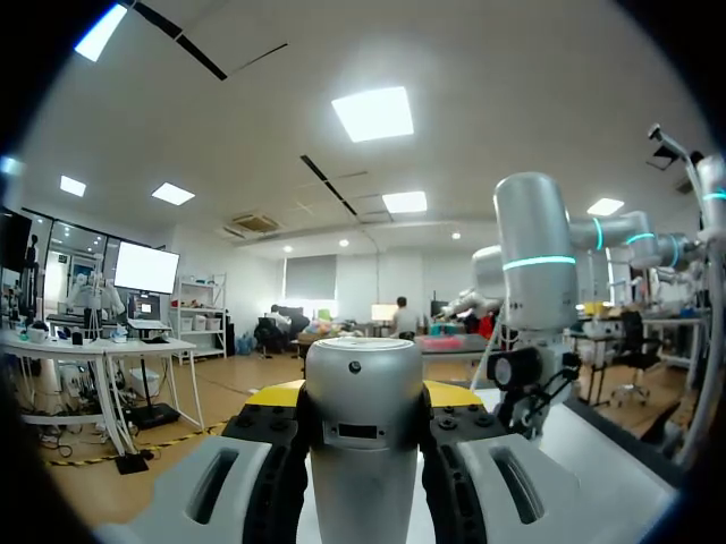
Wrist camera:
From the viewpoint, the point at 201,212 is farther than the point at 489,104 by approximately 1.8 metres.
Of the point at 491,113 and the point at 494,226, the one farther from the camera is the point at 494,226.
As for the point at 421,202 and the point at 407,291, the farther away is the point at 407,291.
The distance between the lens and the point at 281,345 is 5.0 metres.
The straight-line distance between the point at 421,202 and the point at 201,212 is 3.7 metres.
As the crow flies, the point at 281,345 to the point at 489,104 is 5.5 metres.
